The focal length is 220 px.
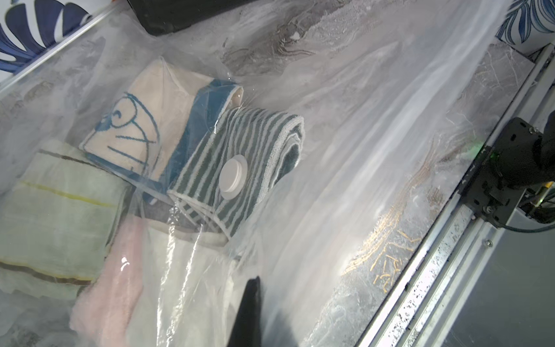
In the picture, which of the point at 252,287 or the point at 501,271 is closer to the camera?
the point at 252,287

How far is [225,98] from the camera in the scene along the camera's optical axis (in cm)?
36.8

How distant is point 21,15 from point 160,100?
267 mm

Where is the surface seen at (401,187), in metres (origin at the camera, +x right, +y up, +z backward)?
(0.213, -0.023, -0.394)

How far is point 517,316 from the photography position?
360 mm

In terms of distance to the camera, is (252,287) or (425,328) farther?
(425,328)

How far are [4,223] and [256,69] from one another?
48.5cm

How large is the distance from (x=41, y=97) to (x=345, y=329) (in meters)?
0.65

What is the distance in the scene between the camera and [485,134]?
433mm

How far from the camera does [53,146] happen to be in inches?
14.14

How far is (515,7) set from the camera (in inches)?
19.38

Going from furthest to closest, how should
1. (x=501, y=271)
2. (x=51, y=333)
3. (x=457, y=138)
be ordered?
(x=457, y=138)
(x=501, y=271)
(x=51, y=333)

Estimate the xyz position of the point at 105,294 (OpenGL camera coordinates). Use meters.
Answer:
(-0.258, -0.169, -0.314)

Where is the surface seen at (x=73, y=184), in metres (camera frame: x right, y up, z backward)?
(-0.339, -0.017, -0.344)

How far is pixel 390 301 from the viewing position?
1.154ft

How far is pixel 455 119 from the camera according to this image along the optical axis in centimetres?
43.6

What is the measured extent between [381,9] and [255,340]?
1.996 ft

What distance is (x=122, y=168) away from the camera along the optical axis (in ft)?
1.16

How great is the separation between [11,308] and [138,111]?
1.107 feet

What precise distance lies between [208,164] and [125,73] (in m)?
0.25

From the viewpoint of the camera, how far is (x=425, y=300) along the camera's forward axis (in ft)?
1.17

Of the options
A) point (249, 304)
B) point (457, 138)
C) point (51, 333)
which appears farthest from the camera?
point (457, 138)

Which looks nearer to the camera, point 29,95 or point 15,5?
point 15,5
